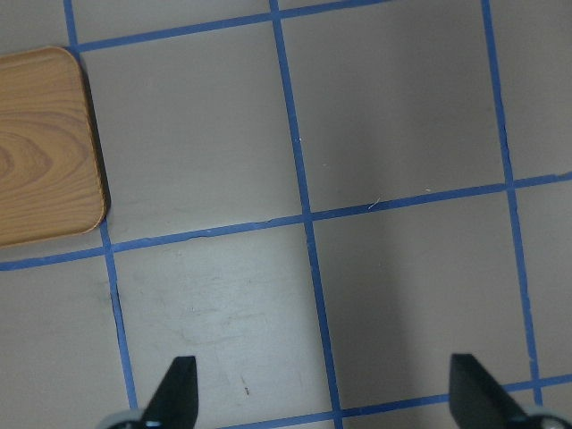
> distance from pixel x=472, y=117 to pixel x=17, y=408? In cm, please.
Roughly 64.9 centimetres.
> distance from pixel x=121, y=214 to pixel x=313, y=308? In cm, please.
Roughly 25.4 centimetres.
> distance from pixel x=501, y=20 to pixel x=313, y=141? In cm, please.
Roughly 26.1 centimetres.
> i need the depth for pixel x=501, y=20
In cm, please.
That's 48.1 centimetres.
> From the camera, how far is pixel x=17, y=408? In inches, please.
I'd say 19.7 inches.
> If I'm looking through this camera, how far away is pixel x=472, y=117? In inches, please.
The camera is 19.1 inches from pixel x=472, y=117.
